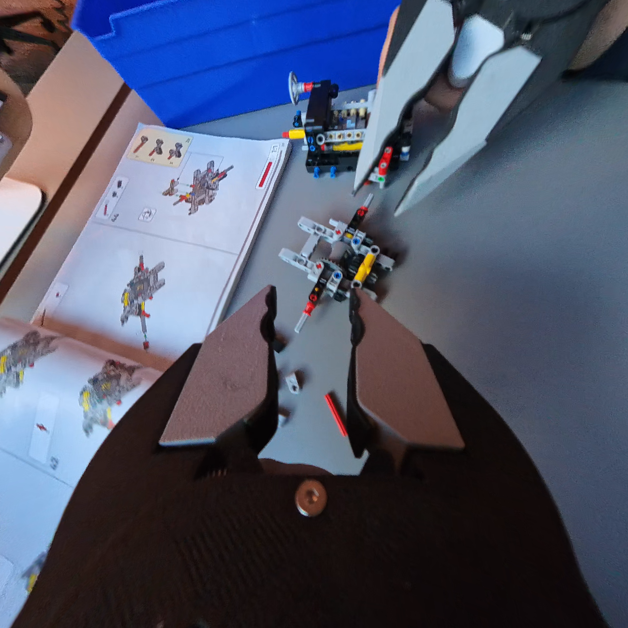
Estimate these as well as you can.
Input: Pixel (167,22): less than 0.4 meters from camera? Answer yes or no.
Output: Yes.
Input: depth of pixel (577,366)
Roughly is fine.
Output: Approximately 18 centimeters.
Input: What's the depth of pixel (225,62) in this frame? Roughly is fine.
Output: Approximately 25 centimeters.
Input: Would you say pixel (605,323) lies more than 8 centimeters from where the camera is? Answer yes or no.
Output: Yes.
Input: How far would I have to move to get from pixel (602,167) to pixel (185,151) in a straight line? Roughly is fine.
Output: Approximately 39 centimeters.
